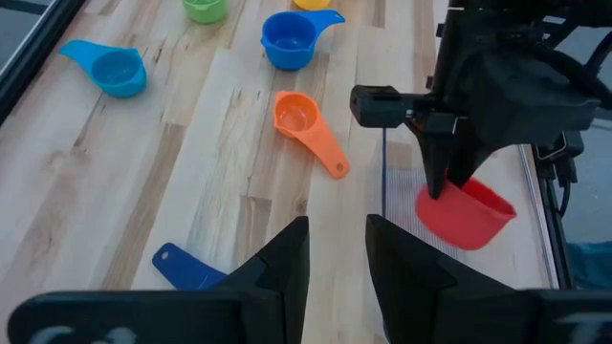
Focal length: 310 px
Q: As the camera sees it, on which side, right or left, is the dark blue measuring cup near 294,28 free to be touched without a sideways swipe also catching the red cup near 466,216?
A: left
Q: If a text caption were centered exactly between the dark blue measuring cup near 294,28 and the red cup near 466,216, on which side of the caption would the dark blue measuring cup near 294,28 be: left or right?
A: left
Q: If a photographer sorted just the red cup near 466,216 and the dark blue measuring cup near 294,28 into near and far layers, would the red cup near 466,216 go in the foreground or the background?
A: the foreground
Q: Does the red cup near 466,216 fail to be nearer the camera than the orange cup near 300,124?
A: no
